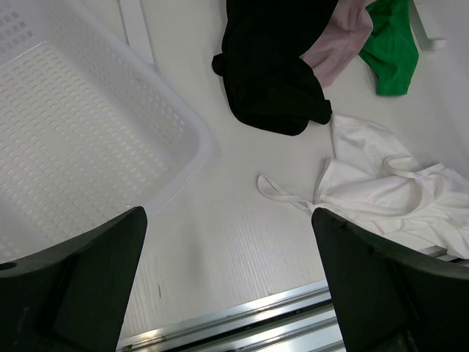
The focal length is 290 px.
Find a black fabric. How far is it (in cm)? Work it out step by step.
Pixel: (274, 91)
Edges: (212, 62), (309, 67)
Apparent span = sqrt((309 - 212)^2 + (67 - 62)^2) = 97 px
True span: about 14.9 cm
Distance = focal length * true span / apparent span = 290 * 14.9 / 97 = 44.5 cm
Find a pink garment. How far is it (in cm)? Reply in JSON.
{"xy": [344, 37], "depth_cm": 48.0}
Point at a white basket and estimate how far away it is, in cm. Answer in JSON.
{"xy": [100, 141], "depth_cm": 38.6}
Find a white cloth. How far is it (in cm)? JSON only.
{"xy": [374, 185], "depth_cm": 41.2}
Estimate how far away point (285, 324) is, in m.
0.368
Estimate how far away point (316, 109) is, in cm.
42.2
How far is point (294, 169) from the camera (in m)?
0.422
